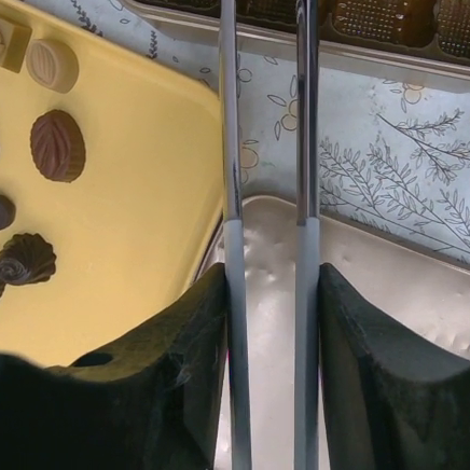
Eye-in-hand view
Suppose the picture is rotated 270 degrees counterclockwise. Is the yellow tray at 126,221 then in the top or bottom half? top
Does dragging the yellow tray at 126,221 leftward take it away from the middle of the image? yes
